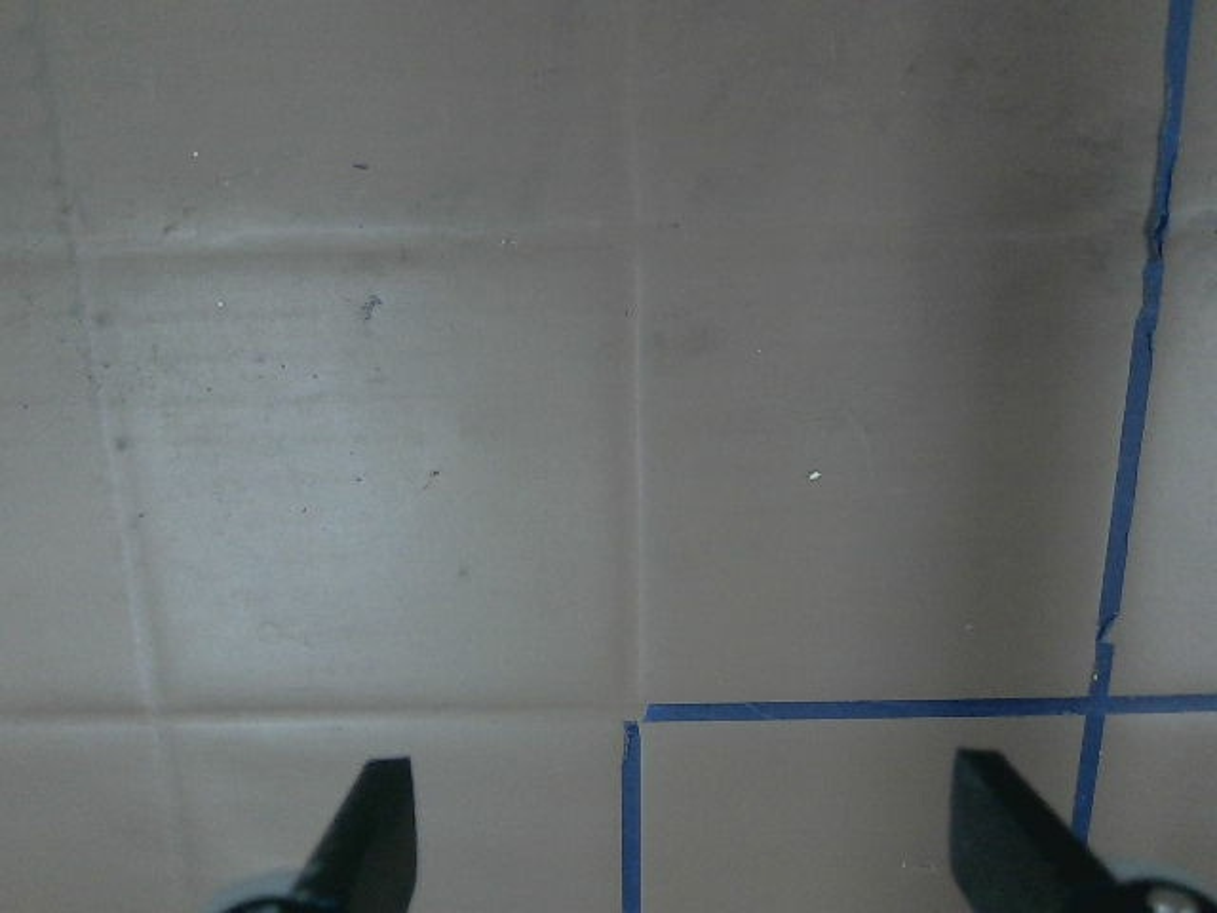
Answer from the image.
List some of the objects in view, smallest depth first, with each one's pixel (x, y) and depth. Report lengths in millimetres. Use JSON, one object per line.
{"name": "blue tape", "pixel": [1132, 436], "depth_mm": 410}
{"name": "blue tape", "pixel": [1168, 702], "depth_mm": 441}
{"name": "blue tape", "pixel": [1094, 725], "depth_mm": 444}
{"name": "blue tape", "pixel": [632, 735], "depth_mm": 446}

